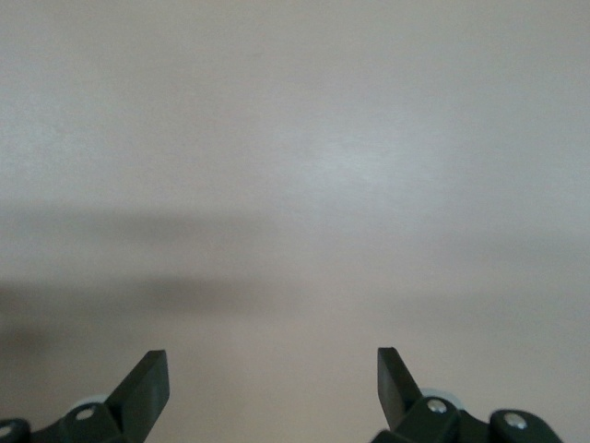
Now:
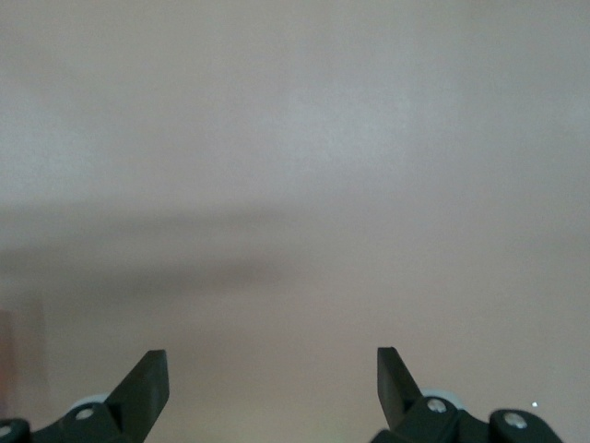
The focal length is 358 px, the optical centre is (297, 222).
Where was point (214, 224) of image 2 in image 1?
[302, 271]
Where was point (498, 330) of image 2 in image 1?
out of view
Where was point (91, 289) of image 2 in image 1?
[88, 351]
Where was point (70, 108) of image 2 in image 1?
[107, 59]
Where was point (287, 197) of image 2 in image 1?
[415, 243]
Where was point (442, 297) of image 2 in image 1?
out of view
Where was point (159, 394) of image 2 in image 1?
on the gripper
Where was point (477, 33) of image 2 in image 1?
out of view
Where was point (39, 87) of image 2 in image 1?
[60, 16]
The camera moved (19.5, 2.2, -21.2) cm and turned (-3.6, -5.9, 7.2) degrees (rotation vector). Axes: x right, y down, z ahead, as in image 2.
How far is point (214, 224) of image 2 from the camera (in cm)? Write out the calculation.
Same point in image 1: (302, 271)
Lens distortion: small
Corrected for the turn = (302, 271) rotated by (3.6, 5.9, -7.2) degrees = (344, 245)
Shift in x = 344 - 214 = 130 px
Pixels from centre = 344 - 297 = 47 px
Depth = (focal length · move right - pixels from centre · move ahead) / shift = (358 · 19.5 - 47 · (-21.2)) / 130 = (6981 - (-996.4)) / 130 = 7977.4 / 130 = 61.4 cm
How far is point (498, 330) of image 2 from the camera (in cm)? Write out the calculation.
Same point in image 1: out of view, so can't triangulate
Depth ≈ 65.3 cm
